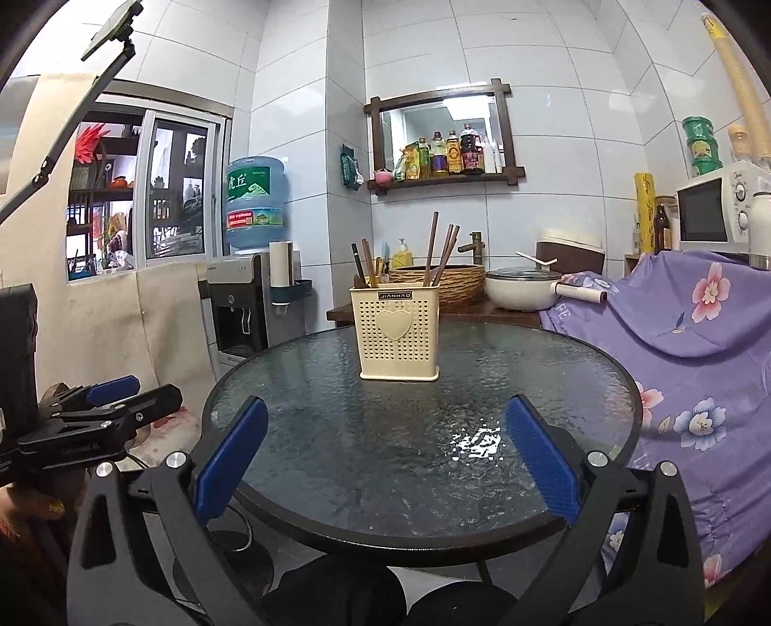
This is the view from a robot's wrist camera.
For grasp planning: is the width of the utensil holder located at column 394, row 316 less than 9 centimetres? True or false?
False
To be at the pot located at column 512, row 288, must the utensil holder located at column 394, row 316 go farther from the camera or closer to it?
farther
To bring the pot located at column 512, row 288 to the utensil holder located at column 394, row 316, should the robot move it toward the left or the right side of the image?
left
